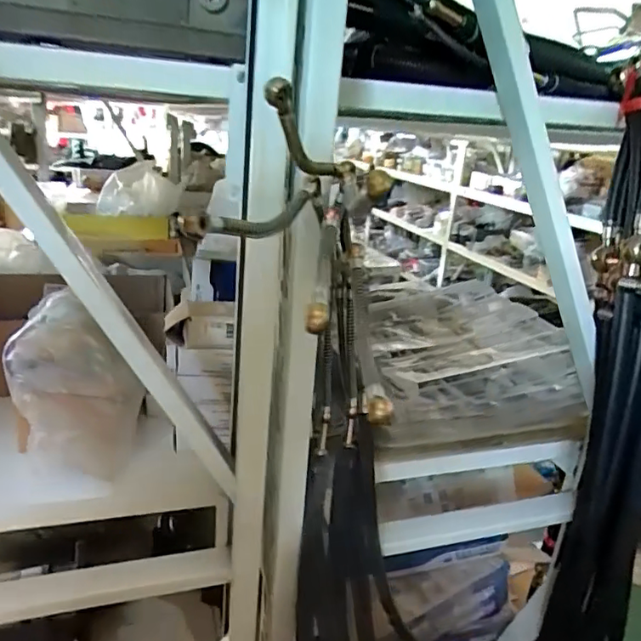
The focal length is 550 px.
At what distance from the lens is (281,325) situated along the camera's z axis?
468mm

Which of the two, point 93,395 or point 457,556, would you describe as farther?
point 457,556

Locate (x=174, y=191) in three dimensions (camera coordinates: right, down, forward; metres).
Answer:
(-0.316, -0.279, 1.193)

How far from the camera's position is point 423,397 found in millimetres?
555

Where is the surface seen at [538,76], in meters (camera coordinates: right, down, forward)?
(0.180, -0.201, 0.453)

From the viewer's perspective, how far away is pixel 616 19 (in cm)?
170.3

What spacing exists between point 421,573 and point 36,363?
532mm

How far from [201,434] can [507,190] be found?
248.9cm

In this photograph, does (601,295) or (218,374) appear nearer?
(601,295)

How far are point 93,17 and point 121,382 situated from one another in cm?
31.1

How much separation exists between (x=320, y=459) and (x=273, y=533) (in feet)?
0.313

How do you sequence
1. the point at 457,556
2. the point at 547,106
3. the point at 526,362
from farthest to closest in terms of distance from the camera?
the point at 457,556, the point at 526,362, the point at 547,106

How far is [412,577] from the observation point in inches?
28.15

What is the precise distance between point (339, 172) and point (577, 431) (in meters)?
0.452

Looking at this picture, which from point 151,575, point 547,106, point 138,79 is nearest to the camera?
point 138,79

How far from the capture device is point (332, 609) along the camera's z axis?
0.623 metres

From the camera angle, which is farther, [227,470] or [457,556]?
[457,556]

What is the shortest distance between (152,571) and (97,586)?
0.152ft

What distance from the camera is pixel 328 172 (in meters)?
0.359

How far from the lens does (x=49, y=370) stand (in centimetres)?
51.1

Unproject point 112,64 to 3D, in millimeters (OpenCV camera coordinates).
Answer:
(-139, -171, 366)

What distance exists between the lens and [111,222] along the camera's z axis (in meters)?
1.207

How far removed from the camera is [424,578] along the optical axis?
28.24 inches
